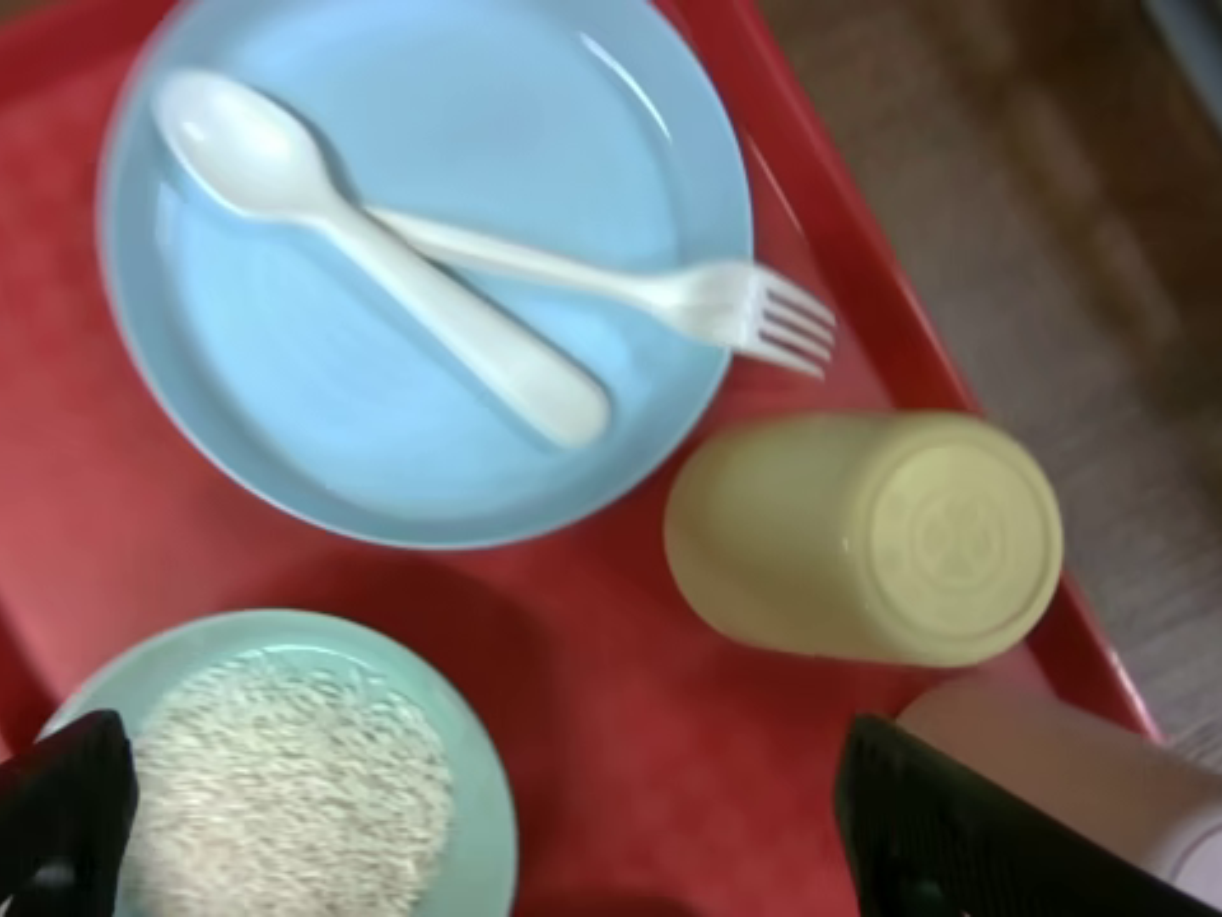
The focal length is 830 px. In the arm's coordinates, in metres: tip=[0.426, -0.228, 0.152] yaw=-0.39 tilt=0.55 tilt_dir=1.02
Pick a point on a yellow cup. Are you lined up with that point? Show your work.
Yellow cup: at (859, 541)
Where the gripper would land: (437, 617)
Offset right in the image ~ 0.086 m
Offset up in the image ~ 0.024 m
Image right, in the arm's axes = (cos(yaw), sin(yaw)) = (cos(-0.39), sin(-0.39)) = (0.925, -0.380)
Image up, in the arm's axes = (-sin(yaw), cos(yaw)) = (0.380, 0.925)
Move = offset right * image right + offset up * image up = 0.086 * (0.925, -0.380) + 0.024 * (0.380, 0.925) = (0.089, -0.010) m
Target = tip + move = (0.426, -0.228) + (0.089, -0.010) = (0.515, -0.238) m
Distance to move = sqrt(0.089**2 + (-0.010)**2) = 0.090 m
Lined up (within 0.02 m)? 0.090 >= 0.02, so no
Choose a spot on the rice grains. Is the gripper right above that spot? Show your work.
Rice grains: at (288, 775)
Where the gripper would land: (437, 617)
Offset right in the image ~ -0.041 m
Offset up in the image ~ -0.042 m
Image right, in the arm's axes = (cos(yaw), sin(yaw)) = (cos(-0.39), sin(-0.39)) = (0.925, -0.380)
Image up, in the arm's axes = (-sin(yaw), cos(yaw)) = (0.380, 0.925)
Move = offset right * image right + offset up * image up = -0.041 * (0.925, -0.380) + (-0.042) * (0.380, 0.925) = (-0.054, -0.023) m
Target = tip + move = (0.426, -0.228) + (-0.054, -0.023) = (0.372, -0.251) m
Distance to move = sqrt((-0.054)**2 + (-0.023)**2) = 0.059 m
Lined up (within 0.02 m)? 0.059 >= 0.02, so no
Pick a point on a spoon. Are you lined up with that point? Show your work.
Spoon: at (390, 266)
Where the gripper would land: (437, 617)
Offset right in the image ~ -0.015 m
Offset up in the image ~ 0.103 m
Image right, in the arm's axes = (cos(yaw), sin(yaw)) = (cos(-0.39), sin(-0.39)) = (0.925, -0.380)
Image up, in the arm's axes = (-sin(yaw), cos(yaw)) = (0.380, 0.925)
Move = offset right * image right + offset up * image up = -0.015 * (0.925, -0.380) + 0.103 * (0.380, 0.925) = (0.025, 0.101) m
Target = tip + move = (0.426, -0.228) + (0.025, 0.101) = (0.451, -0.127) m
Distance to move = sqrt(0.025**2 + 0.101**2) = 0.104 m
Lined up (within 0.02 m)? 0.104 >= 0.02, so no
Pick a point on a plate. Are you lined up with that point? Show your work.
Plate: at (314, 383)
Where the gripper would land: (437, 617)
Offset right in the image ~ -0.037 m
Offset up in the image ~ 0.069 m
Image right, in the arm's axes = (cos(yaw), sin(yaw)) = (cos(-0.39), sin(-0.39)) = (0.925, -0.380)
Image up, in the arm's axes = (-sin(yaw), cos(yaw)) = (0.380, 0.925)
Move = offset right * image right + offset up * image up = -0.037 * (0.925, -0.380) + 0.069 * (0.380, 0.925) = (-0.008, 0.078) m
Target = tip + move = (0.426, -0.228) + (-0.008, 0.078) = (0.418, -0.150) m
Distance to move = sqrt((-0.008)**2 + 0.078**2) = 0.078 m
Lined up (within 0.02 m)? 0.078 >= 0.02, so no
